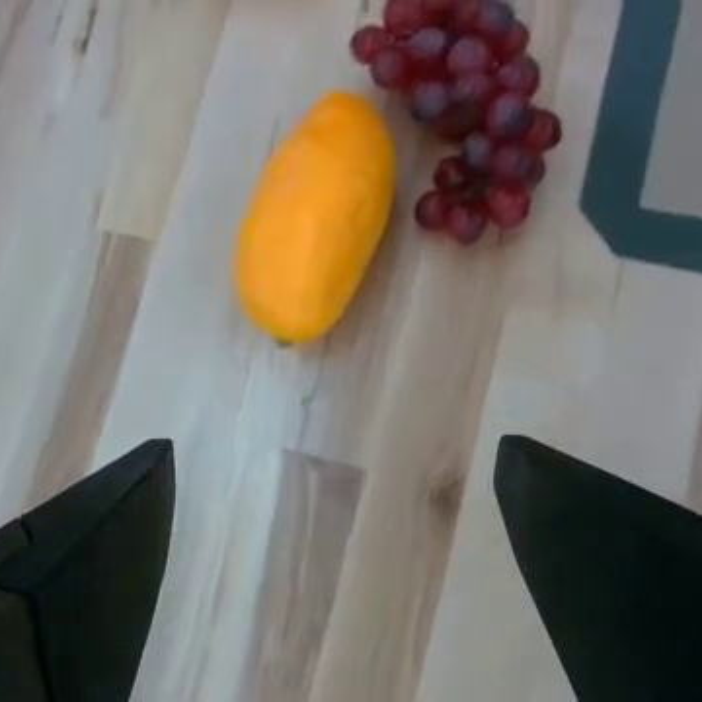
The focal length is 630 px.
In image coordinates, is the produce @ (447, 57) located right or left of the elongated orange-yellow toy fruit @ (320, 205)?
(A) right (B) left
A
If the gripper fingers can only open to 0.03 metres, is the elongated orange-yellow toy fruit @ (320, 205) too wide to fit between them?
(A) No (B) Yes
B
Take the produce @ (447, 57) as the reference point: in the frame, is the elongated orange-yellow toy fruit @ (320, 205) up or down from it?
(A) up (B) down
B
